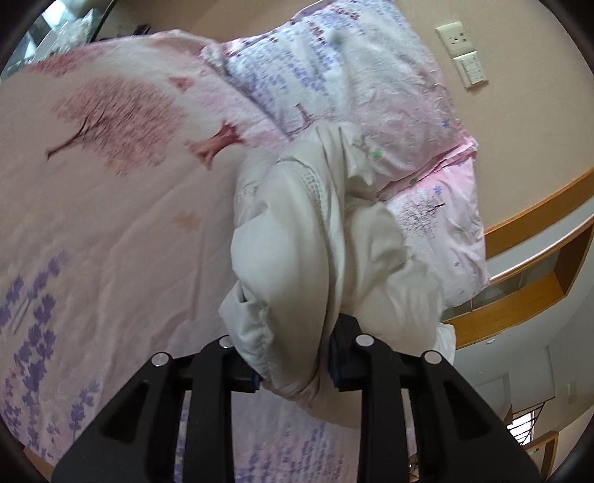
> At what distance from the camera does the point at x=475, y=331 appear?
134.0 centimeters
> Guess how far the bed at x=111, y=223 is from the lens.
11.0 centimeters
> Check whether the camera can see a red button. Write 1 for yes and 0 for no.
0
